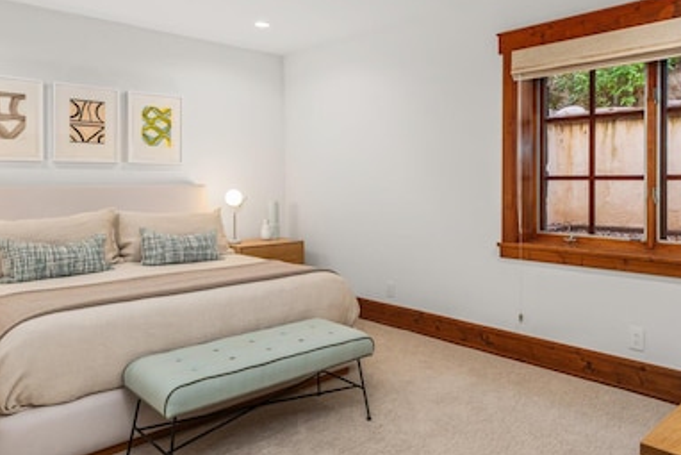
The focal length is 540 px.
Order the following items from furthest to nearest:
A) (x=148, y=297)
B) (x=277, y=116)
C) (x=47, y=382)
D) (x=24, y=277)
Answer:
(x=277, y=116)
(x=24, y=277)
(x=148, y=297)
(x=47, y=382)

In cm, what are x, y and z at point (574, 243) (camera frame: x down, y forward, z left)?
(10, 336, -150)

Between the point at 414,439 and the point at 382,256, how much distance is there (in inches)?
82.7

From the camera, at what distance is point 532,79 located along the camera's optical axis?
11.2ft

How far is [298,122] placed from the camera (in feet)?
17.1

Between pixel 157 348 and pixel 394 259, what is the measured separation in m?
2.25

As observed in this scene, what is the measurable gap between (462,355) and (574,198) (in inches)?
50.7

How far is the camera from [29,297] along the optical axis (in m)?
2.71

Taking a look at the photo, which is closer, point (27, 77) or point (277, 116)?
point (27, 77)

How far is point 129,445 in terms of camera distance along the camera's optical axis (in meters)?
2.46

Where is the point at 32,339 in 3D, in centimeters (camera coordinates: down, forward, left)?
(44, 226, 122)

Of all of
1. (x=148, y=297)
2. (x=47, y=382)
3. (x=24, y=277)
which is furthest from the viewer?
(x=24, y=277)

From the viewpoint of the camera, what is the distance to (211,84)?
4.82 meters

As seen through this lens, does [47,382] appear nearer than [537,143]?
Yes

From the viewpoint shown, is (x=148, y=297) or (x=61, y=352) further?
(x=148, y=297)

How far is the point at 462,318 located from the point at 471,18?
215cm

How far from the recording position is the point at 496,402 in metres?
2.93

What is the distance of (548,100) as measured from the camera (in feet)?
11.4

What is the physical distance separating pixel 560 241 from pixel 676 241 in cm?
68

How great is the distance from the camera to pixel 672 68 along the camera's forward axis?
9.48 feet

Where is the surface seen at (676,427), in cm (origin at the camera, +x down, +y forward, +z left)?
(37, 99, -62)

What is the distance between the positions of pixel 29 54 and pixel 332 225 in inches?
106

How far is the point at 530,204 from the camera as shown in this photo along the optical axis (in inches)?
140
